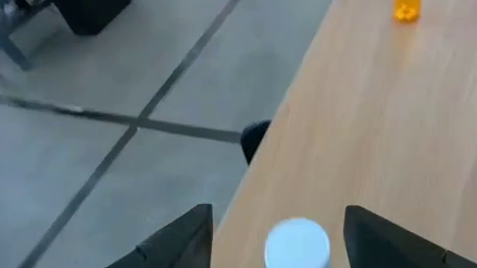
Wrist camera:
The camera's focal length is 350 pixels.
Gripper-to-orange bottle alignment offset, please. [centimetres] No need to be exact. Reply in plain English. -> Relative to where the gripper currently aims, the orange bottle lies 12 cm to the right and 8 cm up.
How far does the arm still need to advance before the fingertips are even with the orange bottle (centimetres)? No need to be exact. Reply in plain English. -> The orange bottle lies ahead of the gripper tips, along the gripper axis, by 24 cm.
